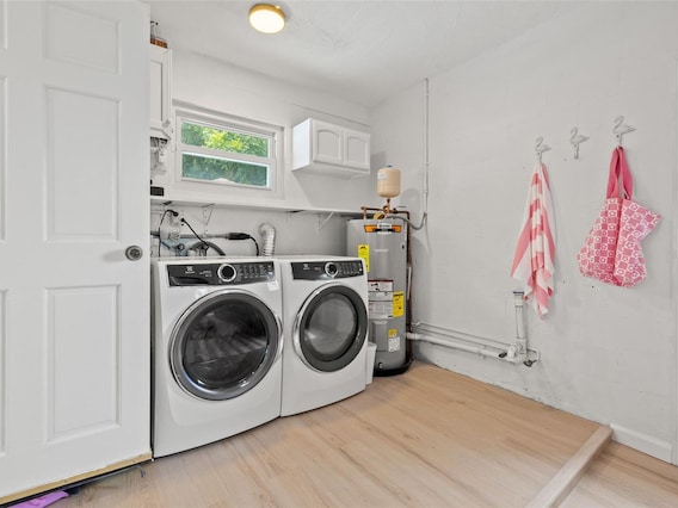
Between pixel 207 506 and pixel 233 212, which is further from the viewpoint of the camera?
pixel 233 212

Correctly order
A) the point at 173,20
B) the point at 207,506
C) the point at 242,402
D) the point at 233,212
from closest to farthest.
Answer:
1. the point at 207,506
2. the point at 242,402
3. the point at 173,20
4. the point at 233,212

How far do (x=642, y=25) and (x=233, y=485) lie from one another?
9.75 ft

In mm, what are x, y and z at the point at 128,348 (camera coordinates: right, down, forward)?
(-927, 418, 1506)

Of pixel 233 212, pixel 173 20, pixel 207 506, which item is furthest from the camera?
pixel 233 212

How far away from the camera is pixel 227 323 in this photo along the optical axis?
1.84m

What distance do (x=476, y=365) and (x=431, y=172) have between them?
157 centimetres

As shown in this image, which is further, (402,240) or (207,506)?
(402,240)

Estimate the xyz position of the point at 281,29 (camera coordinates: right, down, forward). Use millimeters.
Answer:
(-362, -1402, 2156)

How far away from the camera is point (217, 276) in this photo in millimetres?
1736

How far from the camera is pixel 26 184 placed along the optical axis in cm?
129

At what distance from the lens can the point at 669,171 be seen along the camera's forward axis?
5.66ft

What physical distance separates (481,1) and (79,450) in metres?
2.97

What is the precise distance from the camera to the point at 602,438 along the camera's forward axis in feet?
5.91

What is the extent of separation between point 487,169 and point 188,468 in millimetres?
2545

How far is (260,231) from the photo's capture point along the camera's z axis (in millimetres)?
2802

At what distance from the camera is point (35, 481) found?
1310 millimetres

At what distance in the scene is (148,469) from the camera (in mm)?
1539

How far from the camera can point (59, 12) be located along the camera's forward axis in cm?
134

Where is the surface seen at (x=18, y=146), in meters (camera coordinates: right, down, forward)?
(-1.20, -0.41, 1.28)

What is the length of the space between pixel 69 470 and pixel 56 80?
5.11 ft

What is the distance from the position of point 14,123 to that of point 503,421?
106 inches

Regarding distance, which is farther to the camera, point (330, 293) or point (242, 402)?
point (330, 293)
